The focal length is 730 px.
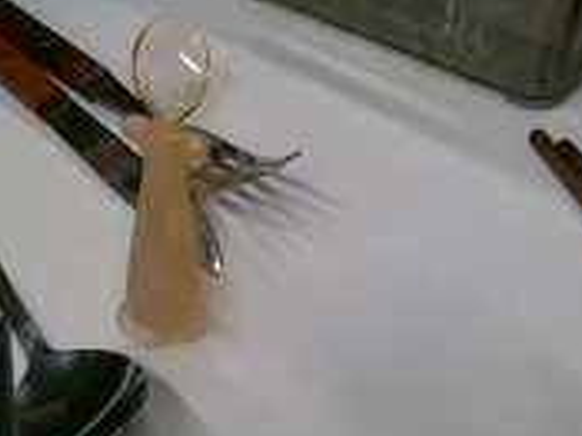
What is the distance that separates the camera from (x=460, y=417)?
0.153 m

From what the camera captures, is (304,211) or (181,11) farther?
(181,11)

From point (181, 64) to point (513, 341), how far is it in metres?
0.146

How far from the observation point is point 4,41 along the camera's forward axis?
28.6 cm

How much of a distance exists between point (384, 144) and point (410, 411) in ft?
0.314

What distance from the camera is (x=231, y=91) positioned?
26.0 centimetres

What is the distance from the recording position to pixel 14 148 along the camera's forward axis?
25.0 cm

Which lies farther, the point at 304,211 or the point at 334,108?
the point at 334,108

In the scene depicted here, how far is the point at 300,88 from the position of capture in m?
0.256

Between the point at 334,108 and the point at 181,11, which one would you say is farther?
the point at 181,11

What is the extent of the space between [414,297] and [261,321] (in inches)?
1.52

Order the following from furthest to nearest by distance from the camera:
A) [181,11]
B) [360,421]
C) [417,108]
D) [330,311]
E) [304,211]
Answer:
1. [181,11]
2. [417,108]
3. [304,211]
4. [330,311]
5. [360,421]

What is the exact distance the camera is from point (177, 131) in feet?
0.734

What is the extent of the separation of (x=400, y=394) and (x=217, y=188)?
0.088 meters

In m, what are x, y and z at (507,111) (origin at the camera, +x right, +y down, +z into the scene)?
(0.067, -0.033, 0.232)

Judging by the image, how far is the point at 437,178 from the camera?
0.213 m

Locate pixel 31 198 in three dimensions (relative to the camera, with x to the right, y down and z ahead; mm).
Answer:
(-82, -6, 228)

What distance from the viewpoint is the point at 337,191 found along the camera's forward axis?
213mm

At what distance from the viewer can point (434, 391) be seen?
15.9 centimetres

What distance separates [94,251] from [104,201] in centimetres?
2.1

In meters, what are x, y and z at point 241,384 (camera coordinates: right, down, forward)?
(-0.012, 0.039, 0.167)

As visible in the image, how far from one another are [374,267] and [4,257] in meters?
0.107

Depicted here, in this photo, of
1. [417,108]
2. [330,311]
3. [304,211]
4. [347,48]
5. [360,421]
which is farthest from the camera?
[347,48]
